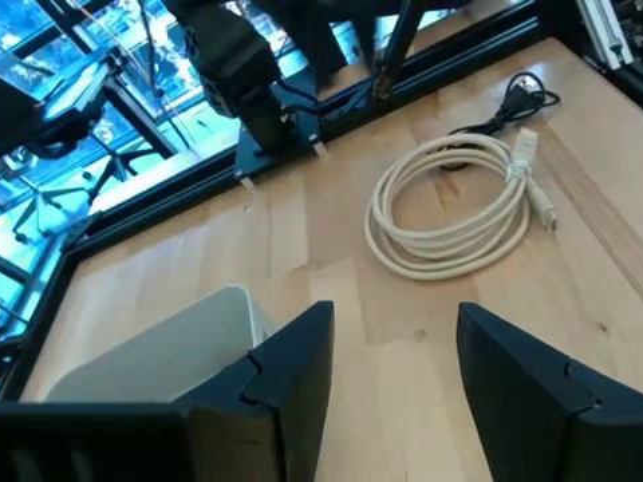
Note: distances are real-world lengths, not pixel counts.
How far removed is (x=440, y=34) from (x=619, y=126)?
29.4 centimetres

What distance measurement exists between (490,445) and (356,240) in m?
0.343

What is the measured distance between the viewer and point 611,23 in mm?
394

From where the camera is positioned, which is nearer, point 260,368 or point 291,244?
point 260,368

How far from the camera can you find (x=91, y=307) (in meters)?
0.580

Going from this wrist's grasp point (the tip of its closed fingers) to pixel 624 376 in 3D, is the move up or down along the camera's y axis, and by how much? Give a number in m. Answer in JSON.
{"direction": "down", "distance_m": 0.060}

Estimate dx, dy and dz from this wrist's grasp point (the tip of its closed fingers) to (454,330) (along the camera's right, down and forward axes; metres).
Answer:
(0.081, 0.046, 0.206)

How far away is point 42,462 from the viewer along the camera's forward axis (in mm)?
38

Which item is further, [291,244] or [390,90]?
[390,90]

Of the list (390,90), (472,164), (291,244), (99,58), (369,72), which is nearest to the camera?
(472,164)

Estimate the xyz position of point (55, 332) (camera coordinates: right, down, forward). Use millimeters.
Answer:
(-344, 119, 584)

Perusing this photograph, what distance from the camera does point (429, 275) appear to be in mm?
350

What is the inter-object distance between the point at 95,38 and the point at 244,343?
3418mm

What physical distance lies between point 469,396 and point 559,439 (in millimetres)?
35

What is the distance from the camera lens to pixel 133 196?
69.0 cm

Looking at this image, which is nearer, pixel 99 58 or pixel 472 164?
pixel 472 164

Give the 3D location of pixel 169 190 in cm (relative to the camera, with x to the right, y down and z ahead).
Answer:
(-22.3, -7.4, 65.8)

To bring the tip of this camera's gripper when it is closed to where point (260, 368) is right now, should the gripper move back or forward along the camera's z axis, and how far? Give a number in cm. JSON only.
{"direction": "back", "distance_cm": 3.8}

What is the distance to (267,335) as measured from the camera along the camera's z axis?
313 mm

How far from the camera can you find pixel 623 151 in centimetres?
33.7

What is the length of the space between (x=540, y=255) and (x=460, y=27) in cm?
37.0

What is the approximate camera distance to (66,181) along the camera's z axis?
341.6cm

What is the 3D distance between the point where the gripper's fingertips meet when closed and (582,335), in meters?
0.223

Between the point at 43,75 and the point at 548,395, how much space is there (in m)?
3.294

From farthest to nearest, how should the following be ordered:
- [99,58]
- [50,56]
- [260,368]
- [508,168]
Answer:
[50,56], [99,58], [508,168], [260,368]

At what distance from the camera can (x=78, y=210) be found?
124.43 inches

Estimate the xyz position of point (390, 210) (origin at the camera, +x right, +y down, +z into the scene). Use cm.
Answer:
(6.7, -2.9, 41.2)
